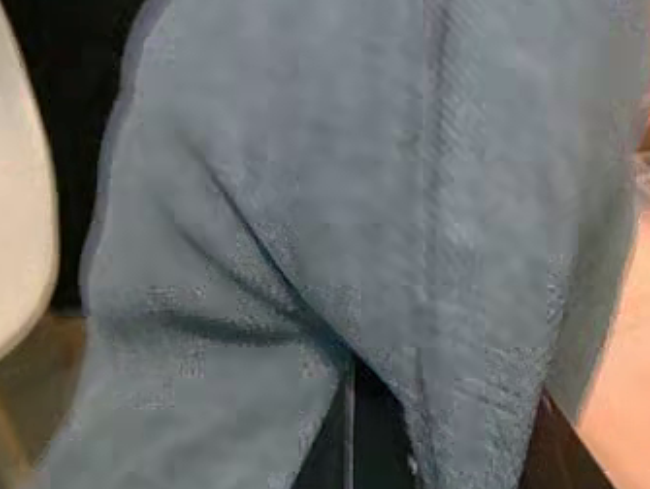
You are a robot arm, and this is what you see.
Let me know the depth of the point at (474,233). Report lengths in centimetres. roughly 8.0 cm
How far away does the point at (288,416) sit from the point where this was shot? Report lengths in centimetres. roughly 10.4 cm
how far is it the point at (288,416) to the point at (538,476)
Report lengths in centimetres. roughly 4.2 cm
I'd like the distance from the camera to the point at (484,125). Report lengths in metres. roughly 0.086 m
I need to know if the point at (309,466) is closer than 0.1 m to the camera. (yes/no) yes
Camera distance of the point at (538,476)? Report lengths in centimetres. roughly 6.9 cm
